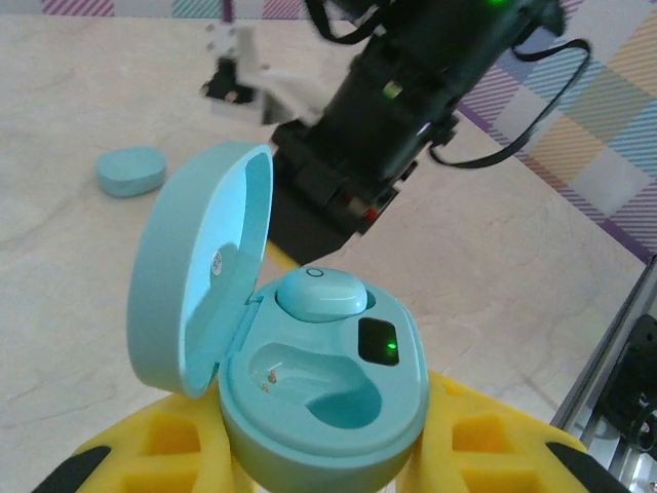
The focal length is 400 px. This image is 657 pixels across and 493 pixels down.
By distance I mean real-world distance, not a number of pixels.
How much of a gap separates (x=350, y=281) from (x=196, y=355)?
0.038 metres

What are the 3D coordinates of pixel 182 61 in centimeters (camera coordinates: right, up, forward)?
(-18.7, 24.8, 53.2)

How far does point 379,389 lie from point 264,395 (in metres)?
0.020

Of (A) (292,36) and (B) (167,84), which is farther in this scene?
(A) (292,36)

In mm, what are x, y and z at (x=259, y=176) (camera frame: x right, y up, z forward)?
(-15, 17, 94)

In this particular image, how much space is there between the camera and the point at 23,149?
0.356 m

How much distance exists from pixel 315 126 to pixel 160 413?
172 millimetres

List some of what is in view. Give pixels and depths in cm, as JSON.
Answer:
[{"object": "charging case", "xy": [339, 452], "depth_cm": 5.9}]

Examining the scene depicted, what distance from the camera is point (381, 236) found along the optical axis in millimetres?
441

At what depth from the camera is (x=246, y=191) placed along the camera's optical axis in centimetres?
9.8

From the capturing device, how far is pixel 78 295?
11.43 inches

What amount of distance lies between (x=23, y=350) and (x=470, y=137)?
26.09 inches

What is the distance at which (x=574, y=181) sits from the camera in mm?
704

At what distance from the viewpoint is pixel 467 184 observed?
0.573 metres

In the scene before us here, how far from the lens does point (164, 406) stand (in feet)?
0.230

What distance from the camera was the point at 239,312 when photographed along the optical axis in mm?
93

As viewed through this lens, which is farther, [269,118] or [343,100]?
[269,118]

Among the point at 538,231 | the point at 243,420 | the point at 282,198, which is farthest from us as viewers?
the point at 538,231
